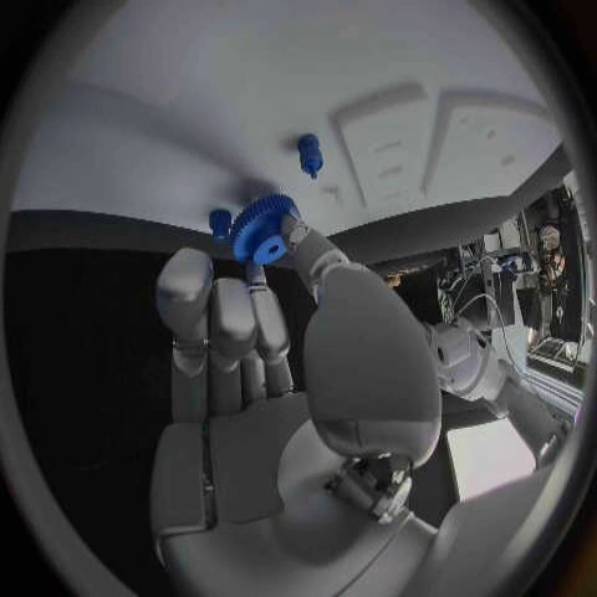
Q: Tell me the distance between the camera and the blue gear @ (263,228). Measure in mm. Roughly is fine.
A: 121 mm
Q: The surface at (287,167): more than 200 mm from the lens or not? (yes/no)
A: no
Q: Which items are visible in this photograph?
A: The photograph shows a grey robotic hand, several blue parts including a toothed one, a pale surface with raised shapes, and assorted equipment with cables.
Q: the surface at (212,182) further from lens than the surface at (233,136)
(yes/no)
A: yes
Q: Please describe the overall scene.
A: A grey robotic hand extends towards a pale surface, with its thumb and a finger at a blue toothed part. Other small blue parts are nearby, and equipment with cables appears in the background on the right. The circular view with dark corners suggests a wide-angle lens.
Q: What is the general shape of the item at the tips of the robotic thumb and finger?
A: It is a round disc with teeth along its rim.
